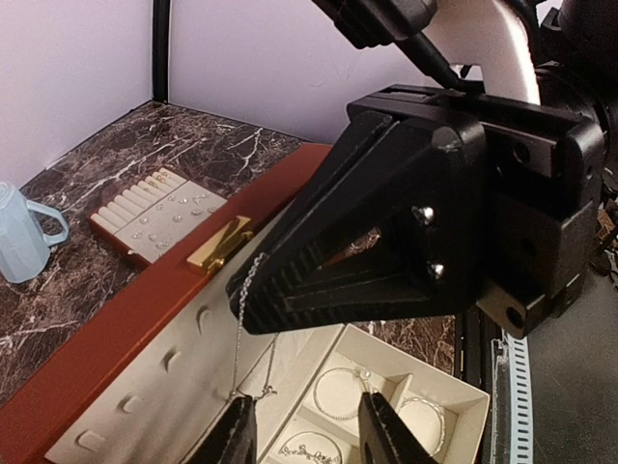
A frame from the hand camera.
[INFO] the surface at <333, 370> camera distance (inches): 12.7
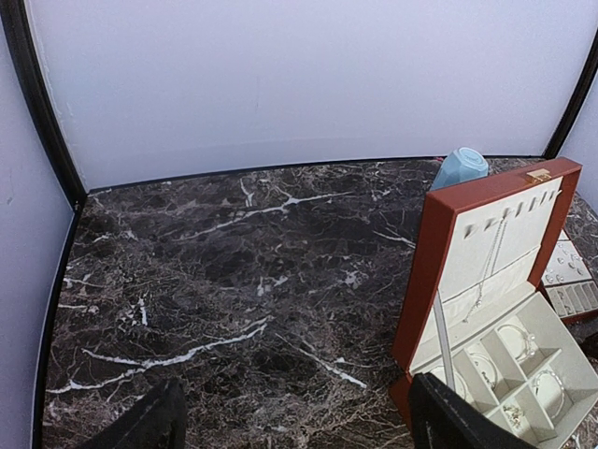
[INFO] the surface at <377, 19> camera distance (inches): 16.5
